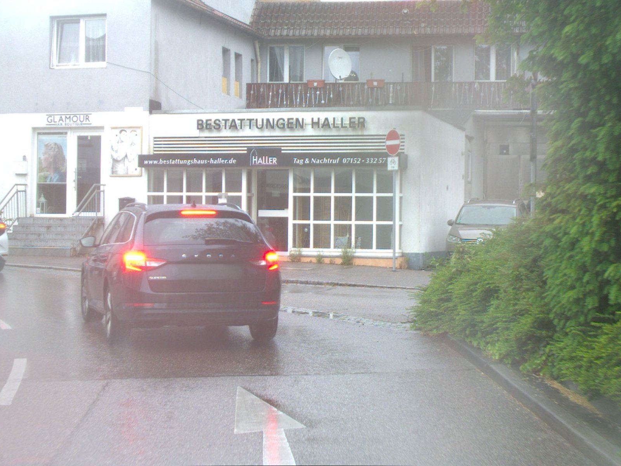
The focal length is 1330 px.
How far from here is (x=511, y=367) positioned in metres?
11.2

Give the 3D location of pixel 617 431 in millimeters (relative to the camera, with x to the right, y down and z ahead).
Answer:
(1885, 1211, 8197)

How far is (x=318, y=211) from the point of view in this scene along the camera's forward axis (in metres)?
37.6

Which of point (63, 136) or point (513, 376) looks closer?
point (513, 376)

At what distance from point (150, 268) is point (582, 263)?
5.05 metres

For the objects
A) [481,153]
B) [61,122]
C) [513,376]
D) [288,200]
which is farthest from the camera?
[481,153]

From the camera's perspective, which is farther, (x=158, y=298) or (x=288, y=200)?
(x=288, y=200)

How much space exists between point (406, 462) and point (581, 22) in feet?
10.6

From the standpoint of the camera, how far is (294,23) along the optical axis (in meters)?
42.9

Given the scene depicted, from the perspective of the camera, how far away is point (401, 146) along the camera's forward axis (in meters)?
30.4

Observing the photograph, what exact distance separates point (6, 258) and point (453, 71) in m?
27.5

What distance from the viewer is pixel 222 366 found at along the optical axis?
12747 mm

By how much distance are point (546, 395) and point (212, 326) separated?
4236 mm

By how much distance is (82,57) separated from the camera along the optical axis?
115 ft

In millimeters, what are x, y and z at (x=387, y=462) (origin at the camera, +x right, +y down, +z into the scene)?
(452, 1344, 7848)

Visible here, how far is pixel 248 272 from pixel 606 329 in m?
5.18

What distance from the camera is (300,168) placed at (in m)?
32.4

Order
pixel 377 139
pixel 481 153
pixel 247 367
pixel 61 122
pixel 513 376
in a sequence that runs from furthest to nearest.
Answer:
pixel 481 153
pixel 61 122
pixel 377 139
pixel 247 367
pixel 513 376

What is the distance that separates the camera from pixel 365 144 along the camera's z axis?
32.5 meters

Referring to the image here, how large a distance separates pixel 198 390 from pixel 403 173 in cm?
2194

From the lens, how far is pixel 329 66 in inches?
1684

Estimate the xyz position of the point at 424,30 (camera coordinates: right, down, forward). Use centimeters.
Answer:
(359, -632, 4193)

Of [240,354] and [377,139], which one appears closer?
[240,354]
